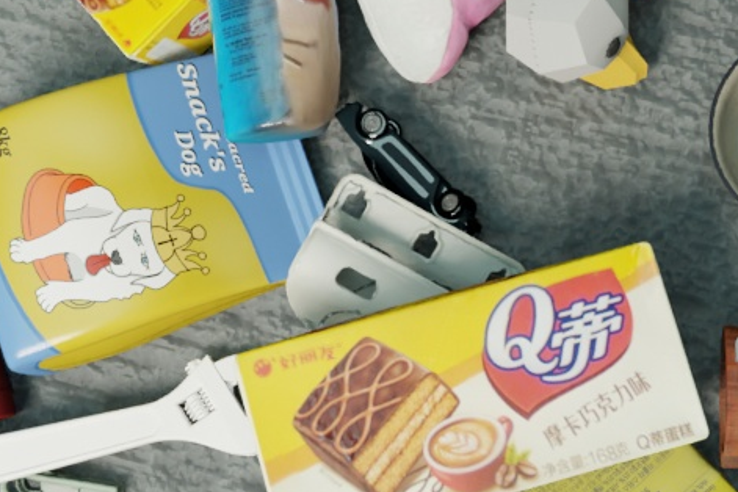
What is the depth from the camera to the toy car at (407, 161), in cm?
87.1
